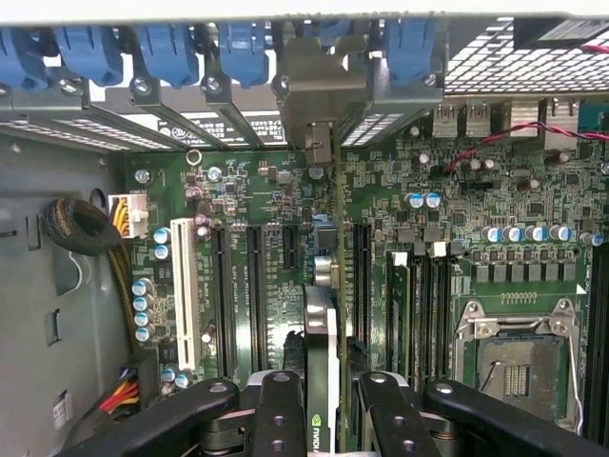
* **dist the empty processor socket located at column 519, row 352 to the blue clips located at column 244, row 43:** 23.2 centimetres.
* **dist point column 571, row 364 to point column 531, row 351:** 2.7 centimetres.
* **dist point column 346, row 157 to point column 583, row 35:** 13.9 centimetres.
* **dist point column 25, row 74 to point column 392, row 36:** 9.3 centimetres.
